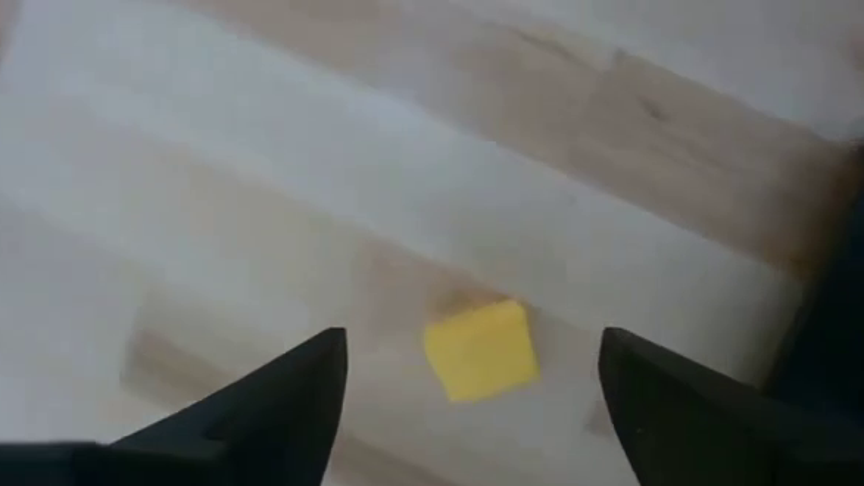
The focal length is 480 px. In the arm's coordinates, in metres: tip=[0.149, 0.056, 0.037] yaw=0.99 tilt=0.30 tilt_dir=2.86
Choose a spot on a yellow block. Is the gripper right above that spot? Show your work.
Yellow block: at (479, 351)
Going straight down, the gripper lands at: (476, 316)
Gap right in the image ≈ 0.002 m
Gap up in the image ≈ -0.012 m
Image right, in the arm's axes = (cos(yaw), sin(yaw)) = (cos(0.99), sin(0.99)) = (0.549, 0.836)
Image up, in the arm's axes = (-sin(yaw), cos(yaw)) = (-0.836, 0.549)
Move = gap right × image right + gap up × image up = 0.002 × (0.549, 0.836) + (-0.012) × (-0.836, 0.549) = (0.011, -0.005) m
Goal = tip + move = (0.149, 0.056) + (0.011, -0.005) = (0.160, 0.051) m
Distance to move = √(0.011² + (-0.005)²) = 0.012 m
Lined up (within 0.02 m)? 0.012 < 0.02, so yes
